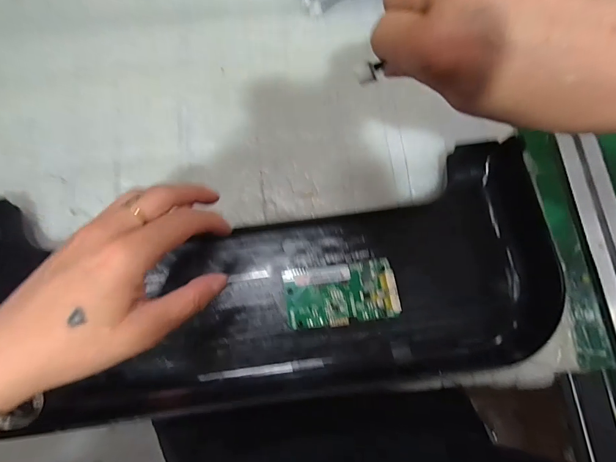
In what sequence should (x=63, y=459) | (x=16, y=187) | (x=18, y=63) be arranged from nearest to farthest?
(x=16, y=187), (x=18, y=63), (x=63, y=459)

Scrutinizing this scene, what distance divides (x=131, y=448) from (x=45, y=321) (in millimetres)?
1113

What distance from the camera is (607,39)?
12.4cm

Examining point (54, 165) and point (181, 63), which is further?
point (181, 63)

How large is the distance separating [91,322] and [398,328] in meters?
0.23

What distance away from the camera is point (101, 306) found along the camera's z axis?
16.0 centimetres

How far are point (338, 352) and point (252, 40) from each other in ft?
1.10

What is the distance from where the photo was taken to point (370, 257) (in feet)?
1.02

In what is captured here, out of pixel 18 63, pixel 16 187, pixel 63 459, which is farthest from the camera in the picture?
pixel 63 459

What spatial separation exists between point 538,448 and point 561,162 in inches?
30.74

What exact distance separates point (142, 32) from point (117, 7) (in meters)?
0.05

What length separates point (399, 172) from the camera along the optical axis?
345mm

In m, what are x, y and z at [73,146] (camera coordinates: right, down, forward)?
(-0.232, -0.083, 0.320)

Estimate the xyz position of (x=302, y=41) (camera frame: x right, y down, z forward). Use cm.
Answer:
(-0.7, -20.6, 37.6)

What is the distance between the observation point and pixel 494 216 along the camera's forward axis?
0.33 meters

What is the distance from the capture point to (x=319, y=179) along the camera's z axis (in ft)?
1.11

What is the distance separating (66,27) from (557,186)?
552 millimetres

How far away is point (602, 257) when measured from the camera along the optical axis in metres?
0.35

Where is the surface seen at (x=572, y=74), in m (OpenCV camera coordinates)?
(0.092, -0.055, 0.130)

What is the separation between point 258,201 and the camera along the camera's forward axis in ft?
1.07

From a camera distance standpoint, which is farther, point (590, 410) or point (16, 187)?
point (590, 410)

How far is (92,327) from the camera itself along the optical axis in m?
0.16

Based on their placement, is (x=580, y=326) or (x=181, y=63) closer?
(x=580, y=326)
